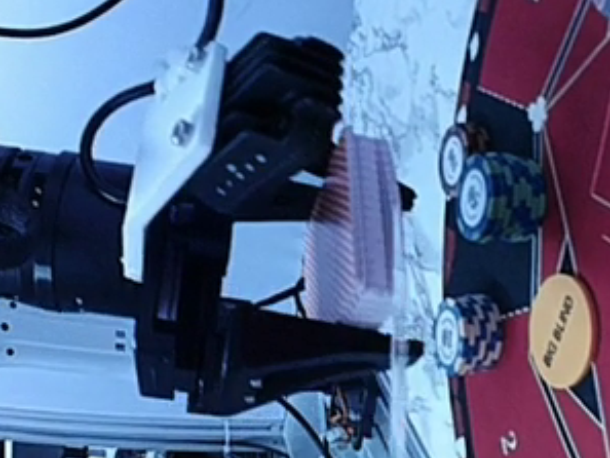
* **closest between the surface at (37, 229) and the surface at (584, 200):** surface at (37, 229)
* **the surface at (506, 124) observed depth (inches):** 13.6
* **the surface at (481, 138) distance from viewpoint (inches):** 14.3
